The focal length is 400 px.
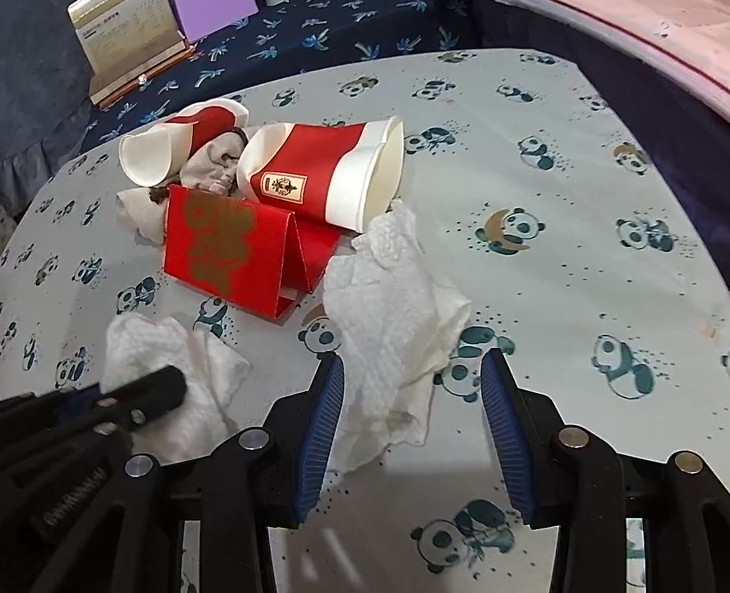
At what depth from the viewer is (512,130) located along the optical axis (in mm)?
243

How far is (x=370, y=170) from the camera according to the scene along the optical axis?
0.618 feet

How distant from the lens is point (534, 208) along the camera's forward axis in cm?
20.3

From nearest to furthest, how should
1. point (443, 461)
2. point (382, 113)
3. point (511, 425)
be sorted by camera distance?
point (511, 425), point (443, 461), point (382, 113)

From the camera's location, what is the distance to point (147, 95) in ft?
1.756

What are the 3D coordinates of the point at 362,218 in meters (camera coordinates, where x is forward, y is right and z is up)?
(0.188, -0.001, 0.037)

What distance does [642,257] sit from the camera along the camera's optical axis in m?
0.170

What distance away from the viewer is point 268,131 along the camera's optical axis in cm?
21.7

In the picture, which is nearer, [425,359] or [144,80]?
[425,359]

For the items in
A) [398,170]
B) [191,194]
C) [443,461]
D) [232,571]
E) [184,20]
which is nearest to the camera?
[232,571]

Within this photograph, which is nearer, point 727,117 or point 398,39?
point 727,117

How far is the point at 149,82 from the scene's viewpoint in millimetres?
573

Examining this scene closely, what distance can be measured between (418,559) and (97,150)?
0.542 meters

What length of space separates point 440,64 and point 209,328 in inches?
11.57

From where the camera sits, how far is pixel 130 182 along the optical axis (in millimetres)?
321

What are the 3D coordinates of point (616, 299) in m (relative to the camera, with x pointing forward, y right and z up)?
(0.162, 0.118, -0.003)

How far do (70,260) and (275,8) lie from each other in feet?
2.267

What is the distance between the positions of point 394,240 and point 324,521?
12.3cm

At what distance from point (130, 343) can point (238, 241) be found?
0.072 metres

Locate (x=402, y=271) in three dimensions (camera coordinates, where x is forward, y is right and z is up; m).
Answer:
(0.162, 0.015, 0.010)

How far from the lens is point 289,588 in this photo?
5.05 inches

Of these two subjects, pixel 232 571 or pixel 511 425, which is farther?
pixel 511 425

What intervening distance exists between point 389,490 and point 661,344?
0.134 meters
